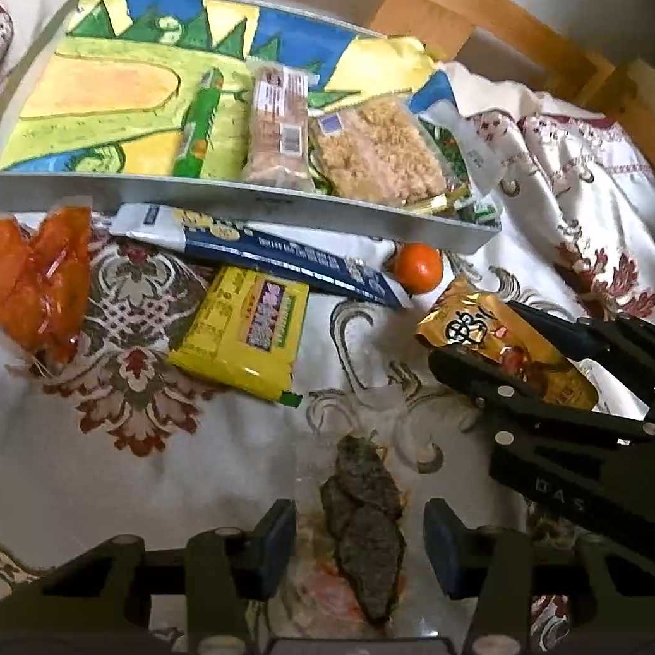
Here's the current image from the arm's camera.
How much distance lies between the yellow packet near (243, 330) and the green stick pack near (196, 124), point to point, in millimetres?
Best guess: 160 millimetres.
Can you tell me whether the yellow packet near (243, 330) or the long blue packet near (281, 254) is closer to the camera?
The nearer one is the yellow packet.
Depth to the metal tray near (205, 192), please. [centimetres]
23.1 centimetres or so.
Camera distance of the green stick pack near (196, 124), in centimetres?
Close to 25.2 centimetres.
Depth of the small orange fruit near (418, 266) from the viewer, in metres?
Roughly 0.286 metres from the viewpoint.
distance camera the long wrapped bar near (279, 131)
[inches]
Somewhere near 10.2 inches.
